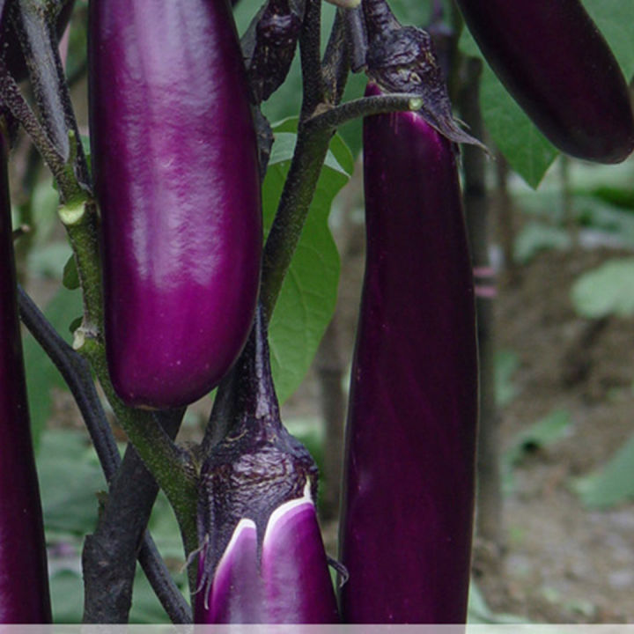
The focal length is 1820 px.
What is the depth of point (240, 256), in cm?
64.1
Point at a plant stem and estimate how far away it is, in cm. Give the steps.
Position in the image: (107, 460)
Edges: (23, 289), (176, 622)
Size in pixels = sqrt((176 - 23)^2 + (622 - 289)^2) = 366 px
Actual size ≈ 15.8 cm
Depth = focal length * actual size / size in pixels = 1820 * 15.8 / 366 = 78.6 cm
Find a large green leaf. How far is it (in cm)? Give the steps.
Position in the image: (305, 265)
Edges: (283, 400), (294, 120)
Size in pixels = sqrt((294 - 283)^2 + (400 - 120)^2) = 280 px
Actual size ≈ 14.7 cm
Depth = focal length * actual size / size in pixels = 1820 * 14.7 / 280 = 95.5 cm
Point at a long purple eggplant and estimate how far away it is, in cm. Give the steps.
Position in the image: (410, 388)
Edges: (406, 622), (415, 115)
Size in pixels = sqrt((415 - 406)^2 + (622 - 115)^2) = 507 px
Actual size ≈ 19.2 cm
Depth = focal length * actual size / size in pixels = 1820 * 19.2 / 507 = 68.9 cm
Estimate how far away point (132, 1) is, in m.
0.636
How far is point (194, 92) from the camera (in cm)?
63.7
